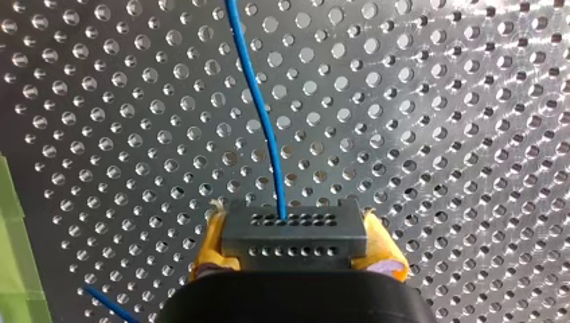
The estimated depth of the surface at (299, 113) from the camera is 26.4 cm.
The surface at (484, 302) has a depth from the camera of 30.7 cm.
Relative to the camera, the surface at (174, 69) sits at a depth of 25.6 cm.
